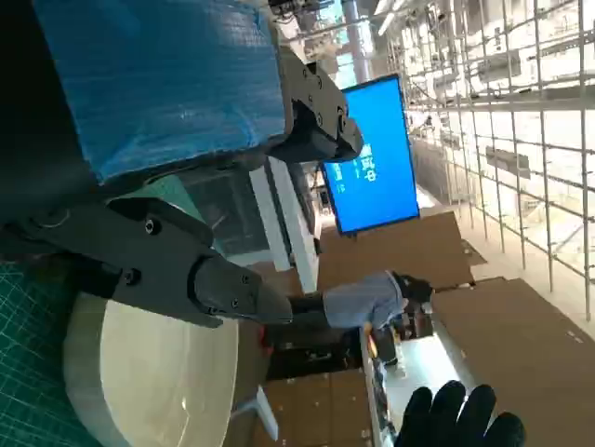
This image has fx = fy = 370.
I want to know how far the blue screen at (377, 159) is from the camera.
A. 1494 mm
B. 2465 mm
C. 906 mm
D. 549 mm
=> A
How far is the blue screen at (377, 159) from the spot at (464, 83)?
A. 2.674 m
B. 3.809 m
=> B
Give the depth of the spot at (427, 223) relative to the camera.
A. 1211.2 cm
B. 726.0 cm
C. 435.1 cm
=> C
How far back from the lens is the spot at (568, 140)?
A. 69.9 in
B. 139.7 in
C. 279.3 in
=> B
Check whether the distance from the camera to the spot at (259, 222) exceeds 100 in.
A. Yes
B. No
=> B
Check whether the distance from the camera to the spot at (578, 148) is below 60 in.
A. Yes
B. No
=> B
